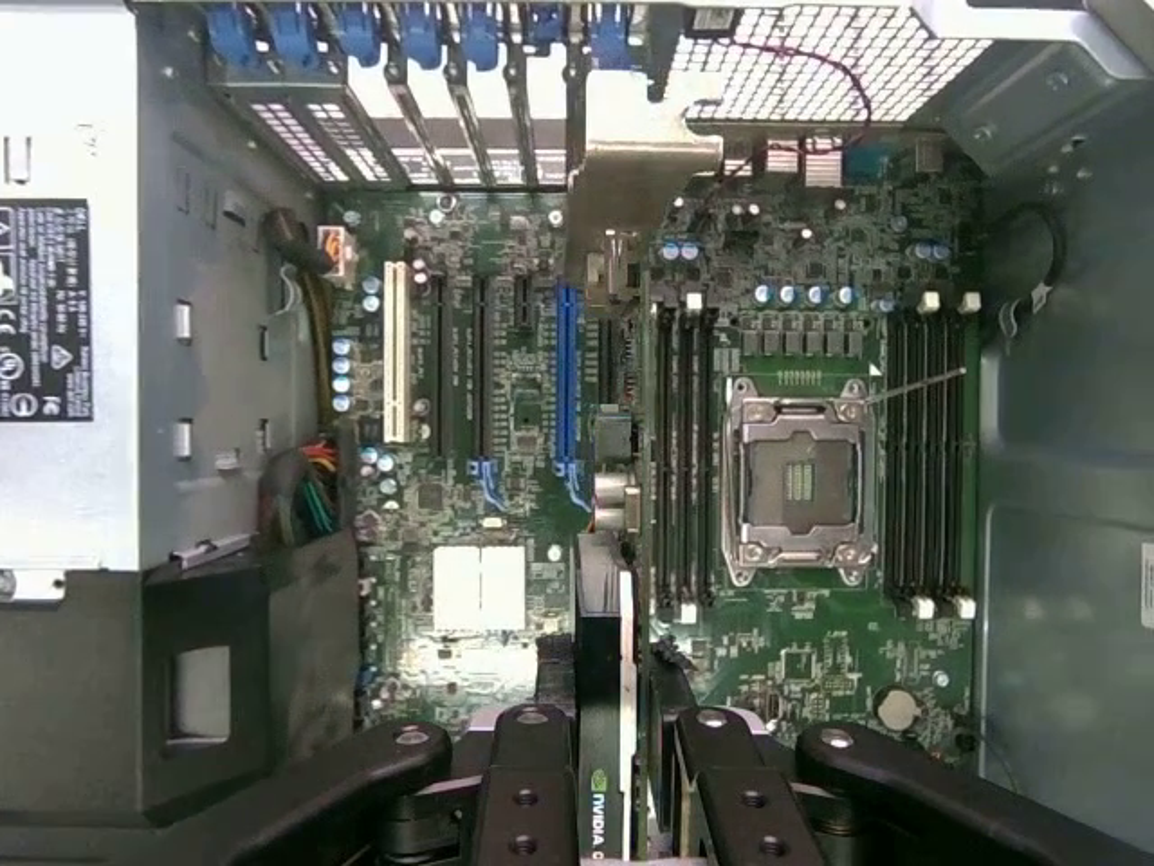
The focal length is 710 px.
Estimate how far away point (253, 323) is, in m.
0.281
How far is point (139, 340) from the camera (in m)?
0.206
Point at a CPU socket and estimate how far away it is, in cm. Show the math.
Pixel: (796, 451)
Edges: (798, 397), (798, 567)
Apparent span = 567 − 397 = 170 px
Actual span ≈ 8.4 cm
Depth = focal length × actual span ÷ apparent span = 710 × 8.4 ÷ 170 = 35.1 cm
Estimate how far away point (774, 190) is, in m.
0.345
